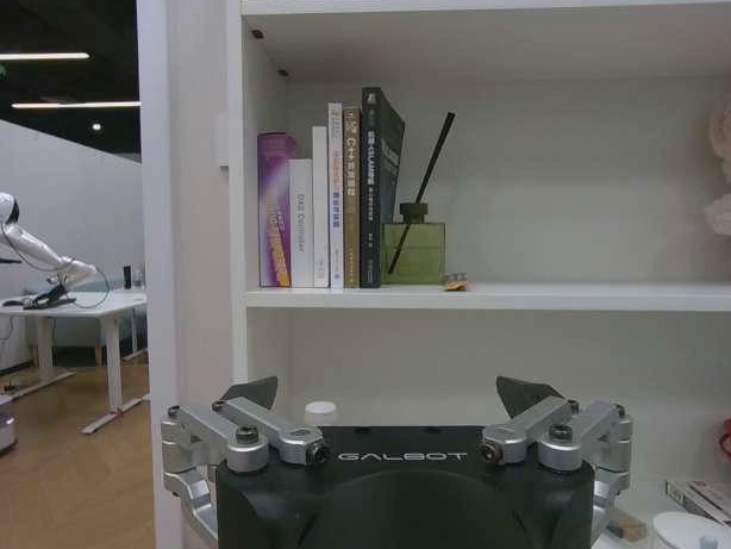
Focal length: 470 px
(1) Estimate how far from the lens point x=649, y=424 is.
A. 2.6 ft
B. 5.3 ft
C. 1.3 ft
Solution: A
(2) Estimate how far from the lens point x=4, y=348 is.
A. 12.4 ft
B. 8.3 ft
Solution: A
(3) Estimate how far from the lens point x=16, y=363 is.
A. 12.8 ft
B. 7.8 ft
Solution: A
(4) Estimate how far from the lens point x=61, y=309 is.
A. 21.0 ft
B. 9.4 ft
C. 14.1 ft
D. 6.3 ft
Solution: B
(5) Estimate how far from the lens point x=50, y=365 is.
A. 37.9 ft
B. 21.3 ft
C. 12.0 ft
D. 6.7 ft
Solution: C
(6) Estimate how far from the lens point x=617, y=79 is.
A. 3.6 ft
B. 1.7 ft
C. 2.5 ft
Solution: C
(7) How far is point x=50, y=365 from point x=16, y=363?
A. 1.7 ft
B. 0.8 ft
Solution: A
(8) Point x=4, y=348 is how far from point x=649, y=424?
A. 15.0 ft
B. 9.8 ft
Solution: A
